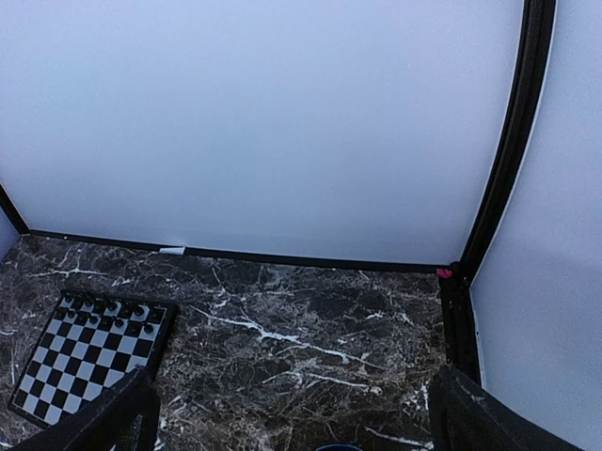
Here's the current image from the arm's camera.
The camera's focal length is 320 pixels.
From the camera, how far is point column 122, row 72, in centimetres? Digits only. 41.6
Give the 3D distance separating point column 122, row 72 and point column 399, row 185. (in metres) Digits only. 0.465
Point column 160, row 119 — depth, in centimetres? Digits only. 46.7
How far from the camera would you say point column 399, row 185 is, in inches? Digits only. 18.5
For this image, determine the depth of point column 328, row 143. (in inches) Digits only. 17.6
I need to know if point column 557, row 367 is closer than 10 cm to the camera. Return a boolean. False
